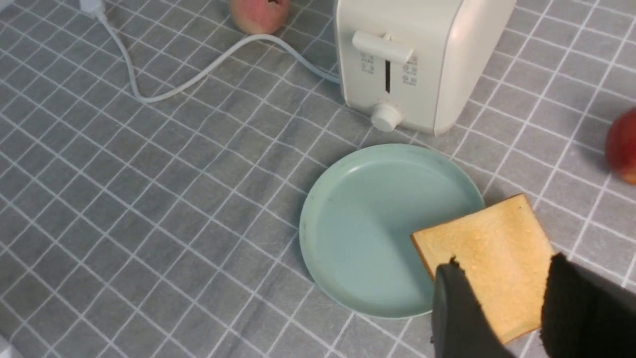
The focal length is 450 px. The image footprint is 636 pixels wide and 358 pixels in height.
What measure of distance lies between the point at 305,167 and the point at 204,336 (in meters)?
0.212

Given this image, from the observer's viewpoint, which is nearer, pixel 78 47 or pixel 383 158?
pixel 383 158

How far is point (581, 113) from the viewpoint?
0.500 meters

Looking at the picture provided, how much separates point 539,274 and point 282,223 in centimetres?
26.0

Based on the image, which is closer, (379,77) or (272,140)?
(379,77)

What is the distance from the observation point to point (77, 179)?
0.581 meters

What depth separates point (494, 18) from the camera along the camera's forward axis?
1.450 feet

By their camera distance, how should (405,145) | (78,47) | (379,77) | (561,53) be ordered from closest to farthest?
(379,77), (405,145), (561,53), (78,47)

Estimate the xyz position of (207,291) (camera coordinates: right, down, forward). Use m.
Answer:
(-0.126, 0.110, 0.477)

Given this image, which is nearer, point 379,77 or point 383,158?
point 379,77

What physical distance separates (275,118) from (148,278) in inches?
9.49

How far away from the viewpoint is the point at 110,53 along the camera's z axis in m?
0.684

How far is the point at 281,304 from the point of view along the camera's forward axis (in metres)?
0.456

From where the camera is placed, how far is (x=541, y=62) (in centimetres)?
54.1

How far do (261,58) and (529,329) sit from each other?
465mm

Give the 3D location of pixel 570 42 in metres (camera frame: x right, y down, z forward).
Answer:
(0.294, -0.175, 0.548)

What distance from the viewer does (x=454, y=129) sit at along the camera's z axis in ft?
1.701

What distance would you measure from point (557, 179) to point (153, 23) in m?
0.608

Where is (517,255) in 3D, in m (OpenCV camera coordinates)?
(0.170, 0.061, 0.406)

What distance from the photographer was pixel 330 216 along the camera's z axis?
1.612 ft

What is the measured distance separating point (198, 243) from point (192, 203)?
0.053 metres

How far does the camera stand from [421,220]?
468 millimetres

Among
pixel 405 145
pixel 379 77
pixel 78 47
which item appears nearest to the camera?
pixel 379 77
